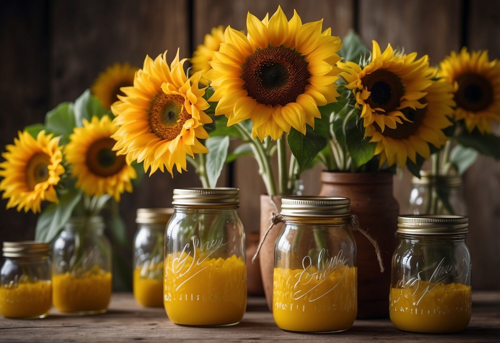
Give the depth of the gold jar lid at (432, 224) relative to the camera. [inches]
Roughly 35.8 in.
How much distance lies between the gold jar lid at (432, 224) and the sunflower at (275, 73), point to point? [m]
Roughly 0.223 m.
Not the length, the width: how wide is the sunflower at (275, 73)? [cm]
Roughly 14.4 cm.
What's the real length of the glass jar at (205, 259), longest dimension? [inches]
Roughly 5.7 in.
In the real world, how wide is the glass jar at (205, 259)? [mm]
Roughly 84 mm.
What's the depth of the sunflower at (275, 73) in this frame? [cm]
Roughly 90.1 cm.
